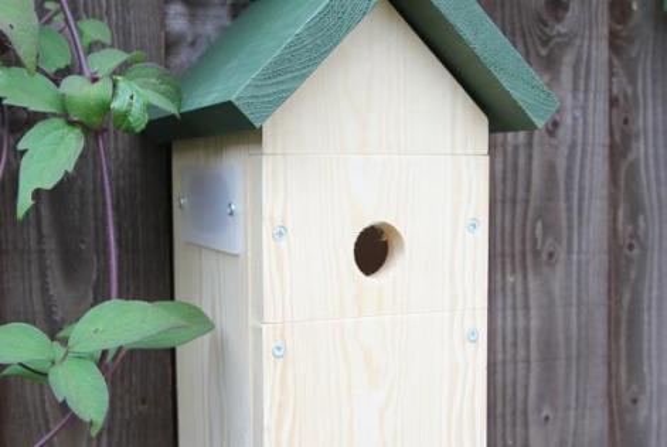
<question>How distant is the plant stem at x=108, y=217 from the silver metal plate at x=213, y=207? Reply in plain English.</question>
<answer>Straight-line distance, the silver metal plate at x=213, y=207 to the plant stem at x=108, y=217: 64 mm.</answer>
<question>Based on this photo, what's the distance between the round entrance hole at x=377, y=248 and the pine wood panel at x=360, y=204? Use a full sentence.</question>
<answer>The 3D distance between the round entrance hole at x=377, y=248 and the pine wood panel at x=360, y=204 comes to 159 mm.</answer>
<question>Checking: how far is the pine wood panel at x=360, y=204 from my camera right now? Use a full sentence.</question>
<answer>Measured from the camera, the pine wood panel at x=360, y=204 is 756 mm away.</answer>
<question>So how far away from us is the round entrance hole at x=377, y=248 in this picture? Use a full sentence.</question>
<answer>The round entrance hole at x=377, y=248 appears at a camera distance of 912 mm.</answer>
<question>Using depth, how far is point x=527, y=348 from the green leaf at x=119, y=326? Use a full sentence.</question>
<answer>From point x=527, y=348 to the green leaf at x=119, y=326 it is 389 mm.</answer>
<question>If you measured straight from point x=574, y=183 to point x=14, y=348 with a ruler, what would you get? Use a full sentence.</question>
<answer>Taking depth into account, point x=574, y=183 and point x=14, y=348 are 470 mm apart.</answer>
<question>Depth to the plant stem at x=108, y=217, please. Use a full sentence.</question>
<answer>The camera sees the plant stem at x=108, y=217 at a depth of 774 mm.</answer>
